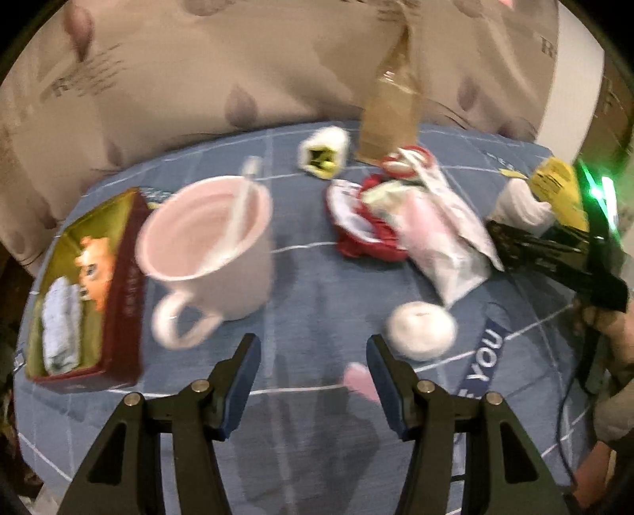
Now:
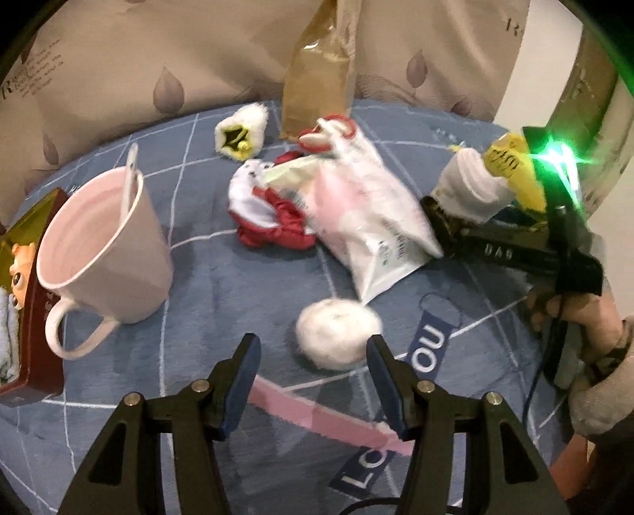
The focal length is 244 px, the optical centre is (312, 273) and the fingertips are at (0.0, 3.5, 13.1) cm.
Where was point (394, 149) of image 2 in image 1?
[454, 174]
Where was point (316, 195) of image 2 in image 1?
[406, 217]
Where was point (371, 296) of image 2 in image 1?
[453, 302]
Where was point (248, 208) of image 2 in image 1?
[353, 225]
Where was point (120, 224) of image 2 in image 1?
[234, 228]
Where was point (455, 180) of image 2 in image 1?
[509, 207]
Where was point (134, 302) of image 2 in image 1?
[241, 300]
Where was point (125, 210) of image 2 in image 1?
[239, 216]
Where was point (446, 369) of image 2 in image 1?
[502, 366]
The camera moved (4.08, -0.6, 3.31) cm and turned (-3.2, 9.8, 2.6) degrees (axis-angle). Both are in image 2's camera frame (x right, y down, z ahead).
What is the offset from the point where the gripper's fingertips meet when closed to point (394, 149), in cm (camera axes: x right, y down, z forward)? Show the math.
Same point in image 1: (454, 174)
Lens distortion: too large to triangulate
Depth by eye ≈ 27.6 cm
Right of the camera ≈ 10.6 cm
Down from the camera ≈ -16.1 cm
Offset = (right, down, depth) - fingertips = (10.6, -16.1, 27.6) - (0.0, 3.5, 13.1) = (10.6, -19.6, 14.5) cm
Would closing now pinch that exact spot? no
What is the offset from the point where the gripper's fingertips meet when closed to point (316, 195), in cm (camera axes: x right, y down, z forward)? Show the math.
Same point in image 1: (406, 217)
Lens distortion: too large to triangulate
Depth by eye ≈ 16.2 cm
Right of the camera ≈ 0.3 cm
Down from the camera ≈ -5.4 cm
Offset = (right, down, depth) - fingertips = (0.3, -5.4, 16.2) - (0.0, 3.5, 13.1) = (0.3, -8.9, 3.1) cm
Would closing now pinch that exact spot? no
